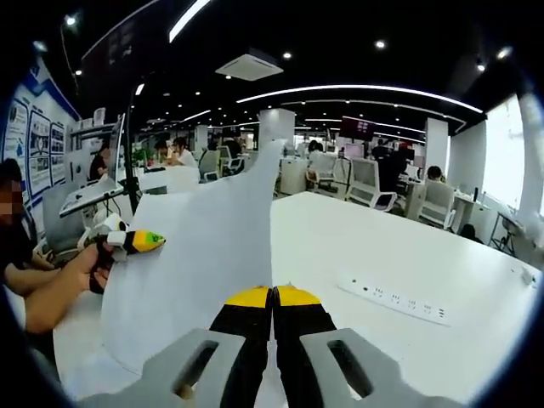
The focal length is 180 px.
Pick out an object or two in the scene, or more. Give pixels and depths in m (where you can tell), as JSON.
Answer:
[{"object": "table", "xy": [399, 246], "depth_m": 0.452}, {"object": "white power strip", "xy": [393, 298], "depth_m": 0.263}, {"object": "papers", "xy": [203, 255]}]

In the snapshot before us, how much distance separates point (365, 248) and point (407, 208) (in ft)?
8.474

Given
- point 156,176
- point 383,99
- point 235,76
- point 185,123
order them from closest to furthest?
point 156,176 → point 235,76 → point 383,99 → point 185,123

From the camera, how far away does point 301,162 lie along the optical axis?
11.611ft

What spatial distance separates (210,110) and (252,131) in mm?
1562

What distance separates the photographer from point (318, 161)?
3.485 meters

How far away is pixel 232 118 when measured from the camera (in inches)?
200.38

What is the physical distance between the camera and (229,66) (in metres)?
2.395

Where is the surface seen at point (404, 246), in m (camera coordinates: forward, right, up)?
(0.454, 0.427, -0.128)

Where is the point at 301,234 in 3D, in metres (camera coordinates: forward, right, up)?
(0.536, 0.088, -0.084)

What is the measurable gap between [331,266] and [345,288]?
7.7cm

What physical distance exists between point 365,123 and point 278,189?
223.9 cm

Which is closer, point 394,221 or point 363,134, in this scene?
point 394,221

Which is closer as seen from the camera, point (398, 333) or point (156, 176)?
point (398, 333)

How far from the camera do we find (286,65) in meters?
2.828

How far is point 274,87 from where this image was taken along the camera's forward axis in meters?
4.069

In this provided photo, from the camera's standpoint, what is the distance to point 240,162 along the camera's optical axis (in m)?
4.227

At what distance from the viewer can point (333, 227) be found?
59.1cm
